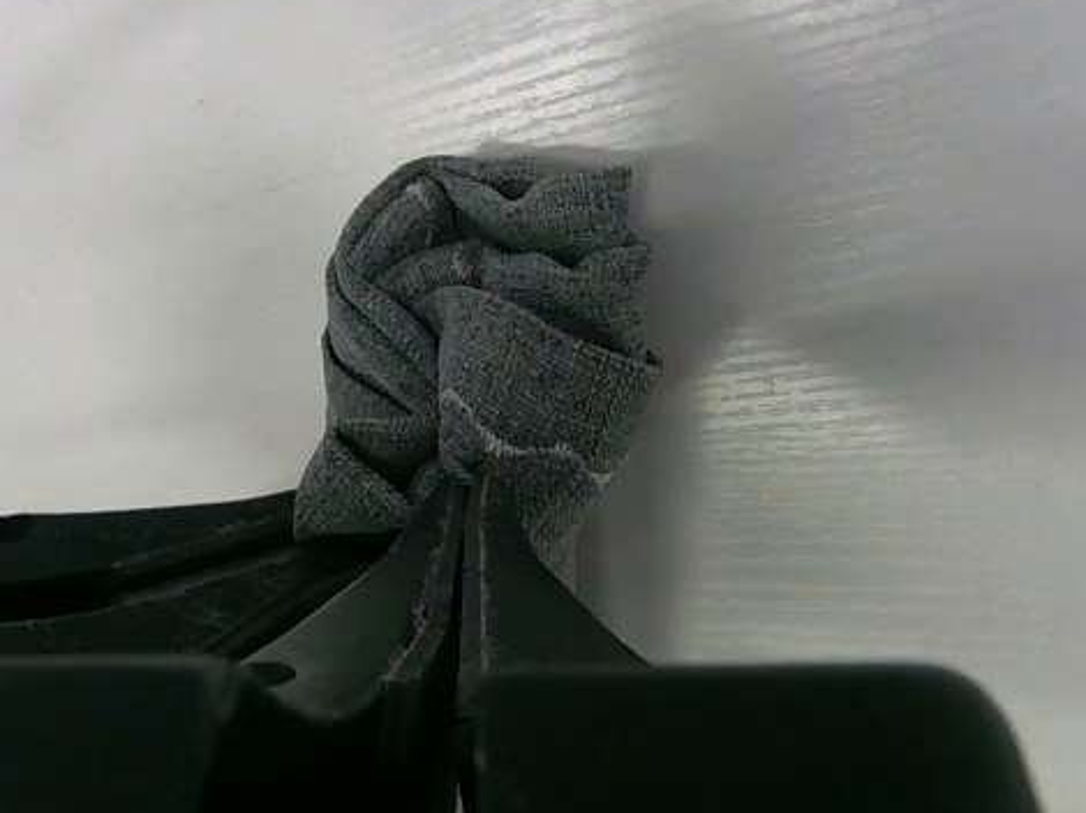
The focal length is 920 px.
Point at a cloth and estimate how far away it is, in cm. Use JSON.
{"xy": [486, 352], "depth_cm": 15.3}
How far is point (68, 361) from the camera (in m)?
0.29
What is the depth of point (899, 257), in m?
0.15
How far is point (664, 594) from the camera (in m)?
0.20
